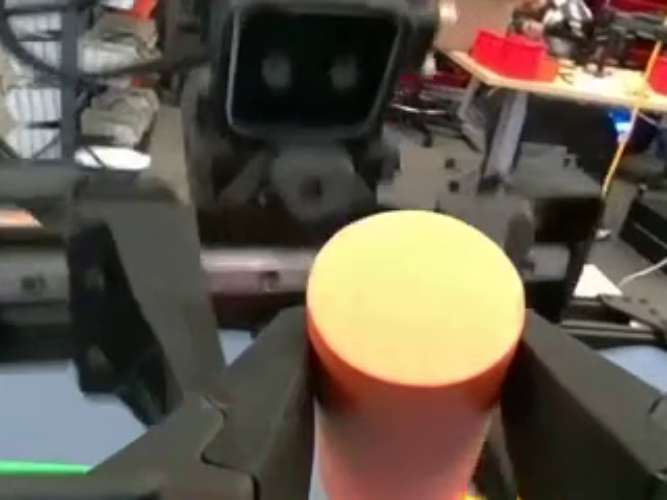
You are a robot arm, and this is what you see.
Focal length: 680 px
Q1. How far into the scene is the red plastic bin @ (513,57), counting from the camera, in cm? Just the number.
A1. 240.8

